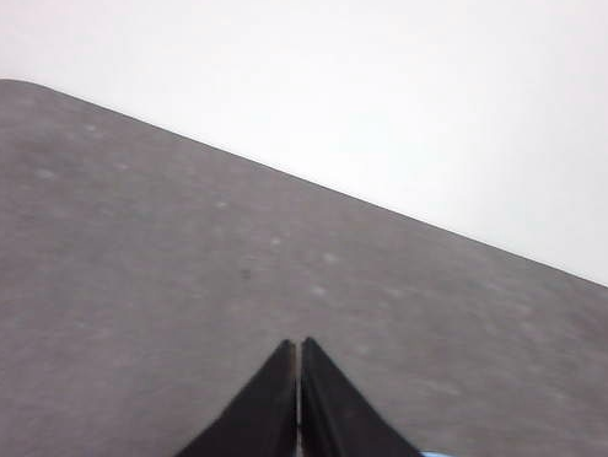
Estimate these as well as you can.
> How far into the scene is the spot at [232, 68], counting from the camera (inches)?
27.8 inches
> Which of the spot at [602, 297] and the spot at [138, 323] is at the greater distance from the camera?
The spot at [602, 297]
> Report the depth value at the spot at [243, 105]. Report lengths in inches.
28.8 inches
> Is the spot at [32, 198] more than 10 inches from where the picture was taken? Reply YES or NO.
YES
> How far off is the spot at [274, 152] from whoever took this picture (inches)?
30.2 inches
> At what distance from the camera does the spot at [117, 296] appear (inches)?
17.1 inches
